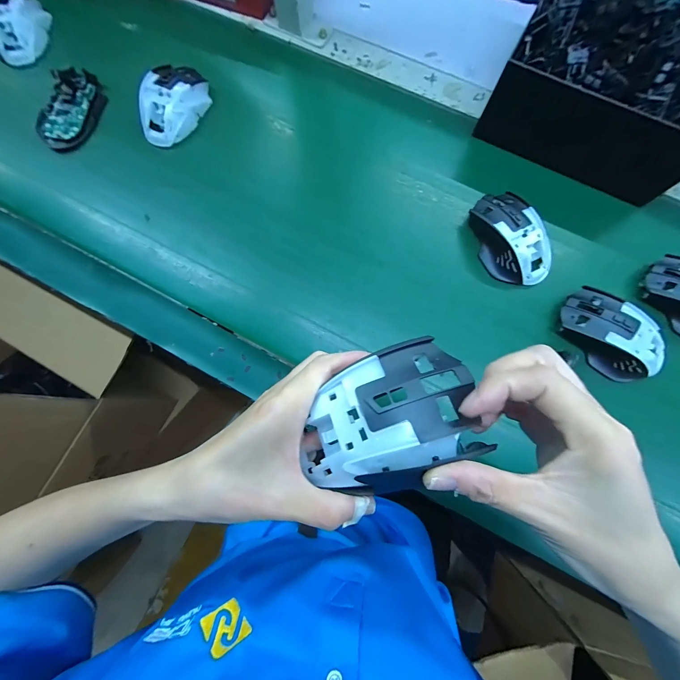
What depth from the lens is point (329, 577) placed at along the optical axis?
9.07 inches

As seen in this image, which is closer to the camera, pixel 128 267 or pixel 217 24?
pixel 128 267

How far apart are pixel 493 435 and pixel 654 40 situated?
0.44m

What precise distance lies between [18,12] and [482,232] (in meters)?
0.66

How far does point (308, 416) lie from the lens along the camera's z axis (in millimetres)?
170

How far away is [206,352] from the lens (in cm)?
33.1

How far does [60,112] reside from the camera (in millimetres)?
374

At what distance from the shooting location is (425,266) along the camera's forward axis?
0.37m

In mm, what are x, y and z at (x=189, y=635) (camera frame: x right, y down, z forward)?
(-91, 179, 179)

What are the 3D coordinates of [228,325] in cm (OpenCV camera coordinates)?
(-12.9, -1.7, 34.3)

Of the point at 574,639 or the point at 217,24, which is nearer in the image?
the point at 574,639

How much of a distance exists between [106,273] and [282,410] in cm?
32.5

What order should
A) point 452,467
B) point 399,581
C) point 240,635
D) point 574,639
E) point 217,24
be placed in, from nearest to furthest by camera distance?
point 452,467
point 240,635
point 399,581
point 574,639
point 217,24

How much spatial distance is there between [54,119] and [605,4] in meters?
0.63

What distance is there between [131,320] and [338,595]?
1.121 ft

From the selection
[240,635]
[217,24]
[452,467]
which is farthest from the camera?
[217,24]

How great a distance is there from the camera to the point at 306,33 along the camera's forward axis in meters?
0.42

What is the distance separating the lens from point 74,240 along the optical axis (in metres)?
0.35

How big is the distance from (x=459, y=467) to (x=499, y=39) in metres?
0.56

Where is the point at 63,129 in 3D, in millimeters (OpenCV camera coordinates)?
(-348, -265, 373)

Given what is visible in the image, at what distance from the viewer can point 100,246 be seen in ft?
1.15

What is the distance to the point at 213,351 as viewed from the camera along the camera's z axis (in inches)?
13.02
